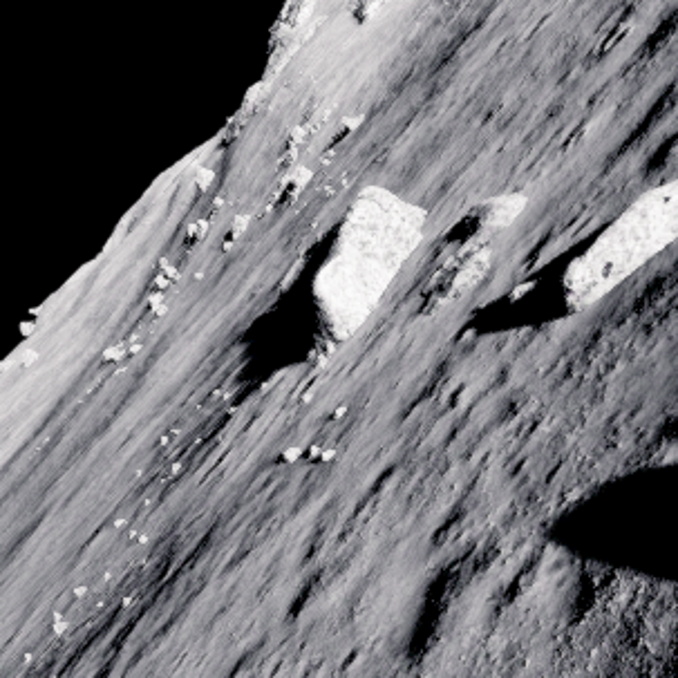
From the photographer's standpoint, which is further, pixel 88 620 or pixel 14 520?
pixel 14 520

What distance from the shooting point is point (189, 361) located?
128 feet

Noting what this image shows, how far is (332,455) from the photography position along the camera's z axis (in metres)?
14.3

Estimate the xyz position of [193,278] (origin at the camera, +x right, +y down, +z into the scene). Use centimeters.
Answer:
(-1388, -523, 6997)

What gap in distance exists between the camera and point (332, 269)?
19673mm

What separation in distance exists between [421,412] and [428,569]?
13.6ft

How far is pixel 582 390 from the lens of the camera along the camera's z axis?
984 centimetres

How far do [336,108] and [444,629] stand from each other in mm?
70161

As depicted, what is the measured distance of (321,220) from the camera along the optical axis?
4032 cm

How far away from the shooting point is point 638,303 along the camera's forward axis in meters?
10.5

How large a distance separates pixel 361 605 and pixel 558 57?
2333cm

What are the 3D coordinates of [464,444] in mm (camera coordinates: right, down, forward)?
(1933, 1673, 11011)

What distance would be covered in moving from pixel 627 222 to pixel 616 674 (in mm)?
7477

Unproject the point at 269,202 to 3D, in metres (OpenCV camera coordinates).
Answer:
(-6.23, -11.49, 66.73)

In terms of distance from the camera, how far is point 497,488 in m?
9.48

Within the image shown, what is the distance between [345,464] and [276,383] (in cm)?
871

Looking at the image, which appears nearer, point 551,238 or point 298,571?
point 298,571

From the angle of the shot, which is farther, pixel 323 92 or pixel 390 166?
pixel 323 92

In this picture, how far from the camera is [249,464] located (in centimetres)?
1776

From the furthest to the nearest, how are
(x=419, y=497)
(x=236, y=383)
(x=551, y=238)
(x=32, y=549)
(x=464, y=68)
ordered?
(x=464, y=68) → (x=32, y=549) → (x=236, y=383) → (x=551, y=238) → (x=419, y=497)

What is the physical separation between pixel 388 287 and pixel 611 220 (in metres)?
8.82

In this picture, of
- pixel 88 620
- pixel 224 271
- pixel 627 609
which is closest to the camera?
pixel 627 609

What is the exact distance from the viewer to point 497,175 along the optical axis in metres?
21.6
